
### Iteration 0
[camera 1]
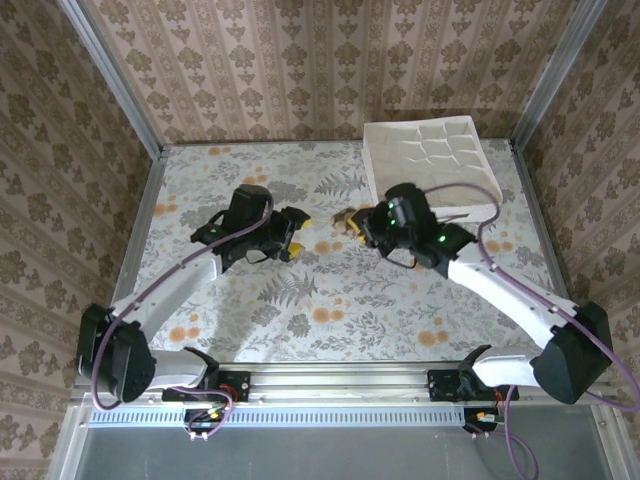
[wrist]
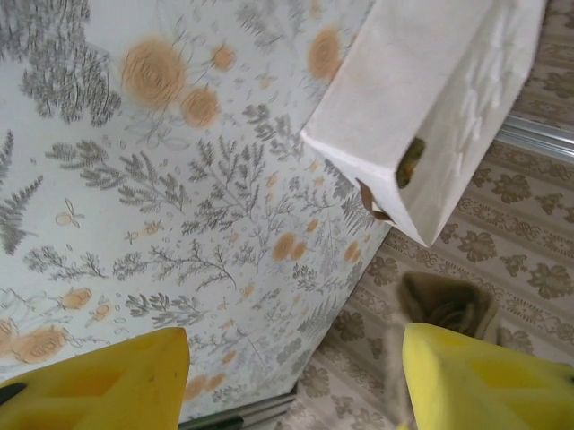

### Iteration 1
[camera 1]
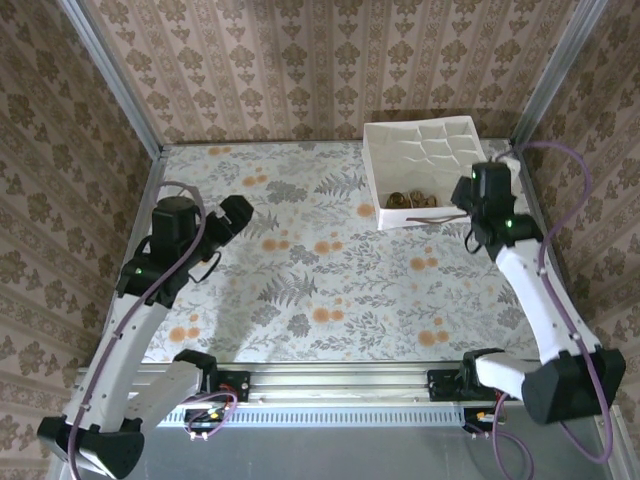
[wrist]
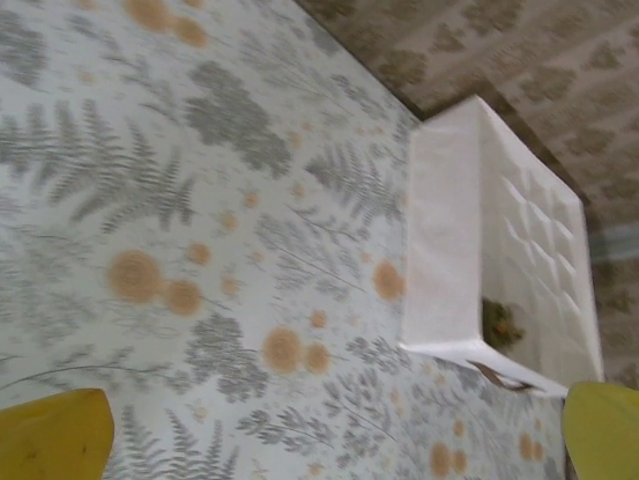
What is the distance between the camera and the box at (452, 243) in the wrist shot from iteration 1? 0.509 m
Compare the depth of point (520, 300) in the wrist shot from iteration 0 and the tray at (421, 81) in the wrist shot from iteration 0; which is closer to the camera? the tray at (421, 81) in the wrist shot from iteration 0
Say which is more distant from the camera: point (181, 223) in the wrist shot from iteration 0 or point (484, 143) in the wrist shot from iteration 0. point (484, 143) in the wrist shot from iteration 0
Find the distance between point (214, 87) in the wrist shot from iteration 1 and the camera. 0.431 m
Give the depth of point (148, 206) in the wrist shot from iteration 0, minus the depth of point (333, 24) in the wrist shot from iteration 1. -0.333 m
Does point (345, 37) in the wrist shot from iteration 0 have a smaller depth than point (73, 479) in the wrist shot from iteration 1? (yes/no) no
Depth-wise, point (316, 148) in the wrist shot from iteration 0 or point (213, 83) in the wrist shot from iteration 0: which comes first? point (213, 83) in the wrist shot from iteration 0
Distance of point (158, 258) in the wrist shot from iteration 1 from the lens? 0.357 m
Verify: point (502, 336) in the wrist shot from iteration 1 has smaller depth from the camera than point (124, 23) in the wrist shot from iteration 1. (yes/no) no
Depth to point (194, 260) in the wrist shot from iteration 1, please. 0.377 m
